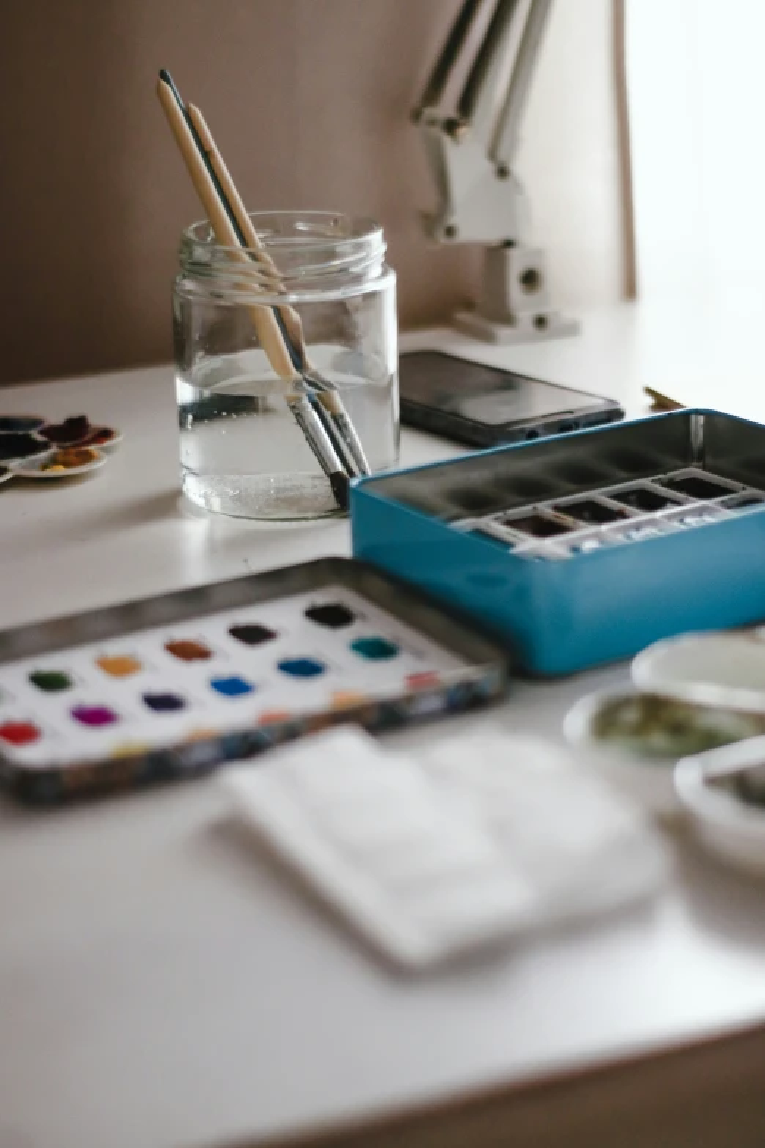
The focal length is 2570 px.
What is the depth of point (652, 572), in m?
0.830
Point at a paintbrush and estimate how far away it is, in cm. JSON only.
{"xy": [258, 311], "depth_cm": 95.5}
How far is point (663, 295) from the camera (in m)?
1.338
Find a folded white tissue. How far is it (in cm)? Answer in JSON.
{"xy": [449, 836], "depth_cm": 72.4}
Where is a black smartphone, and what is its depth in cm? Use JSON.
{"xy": [490, 400], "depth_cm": 109.0}
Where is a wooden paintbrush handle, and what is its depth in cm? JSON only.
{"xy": [224, 229], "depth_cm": 95.7}
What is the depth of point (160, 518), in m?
0.976
